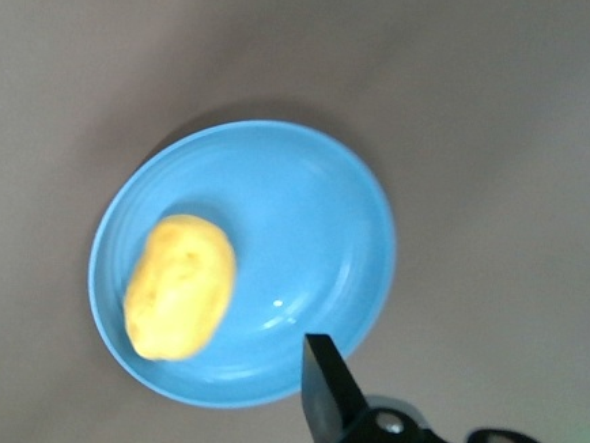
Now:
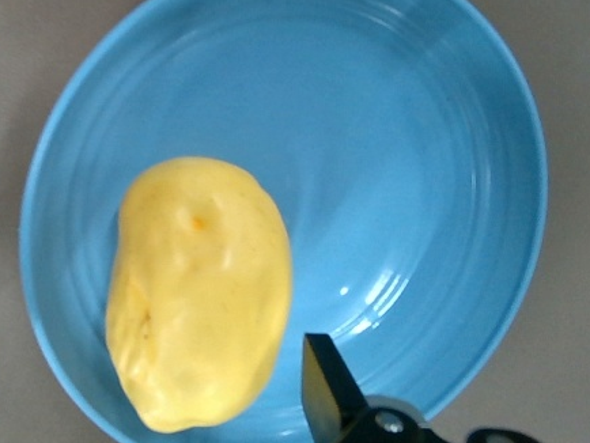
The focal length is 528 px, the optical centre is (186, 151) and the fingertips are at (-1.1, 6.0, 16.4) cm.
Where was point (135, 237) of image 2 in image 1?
[155, 253]
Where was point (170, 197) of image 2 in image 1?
[178, 238]
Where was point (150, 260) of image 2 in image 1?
[161, 267]
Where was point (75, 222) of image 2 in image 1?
[123, 227]
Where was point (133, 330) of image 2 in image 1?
[144, 300]
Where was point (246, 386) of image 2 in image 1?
[194, 343]
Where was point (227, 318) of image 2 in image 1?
[194, 306]
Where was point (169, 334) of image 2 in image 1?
[162, 307]
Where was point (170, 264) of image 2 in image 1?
[171, 272]
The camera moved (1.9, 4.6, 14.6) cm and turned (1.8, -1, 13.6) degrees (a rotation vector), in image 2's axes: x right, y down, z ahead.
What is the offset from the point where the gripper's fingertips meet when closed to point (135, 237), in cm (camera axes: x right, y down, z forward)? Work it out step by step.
Same point in image 1: (155, 253)
Lens distortion: small
Corrected for the turn = (155, 253) rotated by (-1.8, 1, -13.6) degrees = (191, 273)
Parallax in x = 191 - 135 = 56 px
Pixels from centre = 191 - 186 = 5 px
Depth = (focal length · move right - pixels from centre · move ahead) / parallax = (528 · 1.9 - 5 · 14.6) / 56 = (1003.2 - 73) / 56 = 930.2 / 56 = 16.6 cm
Right of the camera = (x - centre x) · depth / focal length = (135 - 186) · 16.6 / 528 = -1.6 cm
Down from the camera = (y - centre y) · depth / focal length = (237 - 151) · 16.6 / 528 = 2.7 cm
Offset = (right, down, depth) - fingertips = (-1.6, 2.7, 16.6) - (-1.1, 6.0, 16.4) = (-0.5, -3.3, 0.2) cm
Between the fingers? no
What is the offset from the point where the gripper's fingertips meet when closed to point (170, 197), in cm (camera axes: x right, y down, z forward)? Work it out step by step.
Same point in image 1: (178, 238)
Lens distortion: small
Corrected for the turn = (178, 238) rotated by (-1.8, 1, -13.6) degrees = (210, 253)
Parallax in y = 253 - 197 = 56 px
Pixels from centre = 253 - 151 = 102 px
Depth = (focal length · move down - pixels from centre · move ahead) / parallax = (528 · 4.6 - 102 · 14.6) / 56 = (2428.8 - 1489.2) / 56 = 939.6 / 56 = 16.8 cm
Right of the camera = (x - centre x) · depth / focal length = (170 - 186) · 16.8 / 528 = -0.5 cm
Down from the camera = (y - centre y) · depth / focal length = (197 - 151) · 16.8 / 528 = 1.5 cm
Offset = (right, down, depth) - fingertips = (-0.5, 1.5, 16.8) - (-1.1, 6.0, 16.4) = (0.6, -4.5, 0.4) cm
Between the fingers? no
